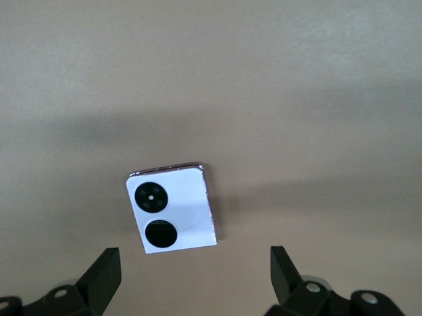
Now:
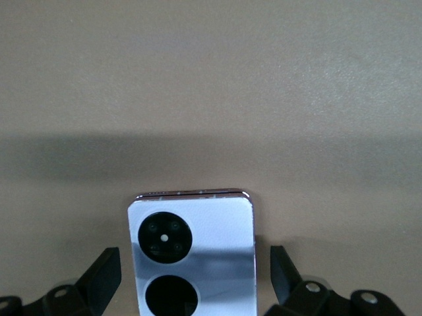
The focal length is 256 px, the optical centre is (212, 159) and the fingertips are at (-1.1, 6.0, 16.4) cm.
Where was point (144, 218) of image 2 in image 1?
[137, 187]
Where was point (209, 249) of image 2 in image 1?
[179, 202]
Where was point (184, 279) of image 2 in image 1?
[167, 221]
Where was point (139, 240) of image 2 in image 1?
[136, 201]
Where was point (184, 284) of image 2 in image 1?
[167, 224]
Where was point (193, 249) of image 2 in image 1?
[169, 203]
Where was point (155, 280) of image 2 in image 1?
[149, 223]
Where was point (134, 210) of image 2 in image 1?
[130, 183]
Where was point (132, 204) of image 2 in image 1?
[128, 179]
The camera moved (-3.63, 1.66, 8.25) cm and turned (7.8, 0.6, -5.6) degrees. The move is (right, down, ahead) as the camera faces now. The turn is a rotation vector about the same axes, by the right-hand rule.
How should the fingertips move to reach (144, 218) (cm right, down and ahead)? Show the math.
Match in image 1: (137, 187)
Lens distortion: small
With the camera's turn undone = (137, 187) rotated by (-7.8, -0.6, 5.6) degrees = (128, 215)
Shift in x = 128 − 144 = -16 px
Pixels from centre = 128 − 212 = -84 px
Depth = (focal length × move right − pixels from centre × move ahead) / shift = (256 × (-3.63) − (-84) × 8.25) / (-16) = (-929.28 − (-693)) / (-16) = -236.28 / (-16) = 14.8 cm
Right of the camera = (x − centre x) × depth / focal length = (144 − 212) × 14.8 / 256 = -3.9 cm
Down from the camera = (y − centre y) × depth / focal length = (218 − 159) × 14.8 / 256 = 3.4 cm
Offset = (right, down, depth) − fingertips = (-3.9, 3.4, 14.8) − (-1.1, 6.0, 16.4) = (-2.8, -2.6, -1.6) cm
Between the fingers? no
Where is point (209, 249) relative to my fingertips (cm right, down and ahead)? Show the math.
Match in image 1: (179, 202)
Lens distortion: small
With the camera's turn undone = (179, 202) rotated by (-7.8, -0.6, 5.6) degrees = (169, 235)
Shift in x = 169 − 209 = -40 px
Pixels from centre = 169 − 212 = -43 px
Depth = (focal length × move right − pixels from centre × move ahead) / shift = (256 × (-3.63) − (-43) × 8.25) / (-40) = (-929.28 − (-354.75)) / (-40) = -574.53 / (-40) = 14.4 cm
Right of the camera = (x − centre x) × depth / focal length = (209 − 212) × 14.4 / 256 = -0.2 cm
Down from the camera = (y − centre y) × depth / focal length = (249 − 159) × 14.4 / 256 = 5.1 cm
Offset = (right, down, depth) − fingertips = (-0.2, 5.1, 14.4) − (-1.1, 6.0, 16.4) = (0.9, -0.9, -2.0) cm
Between the fingers? maybe
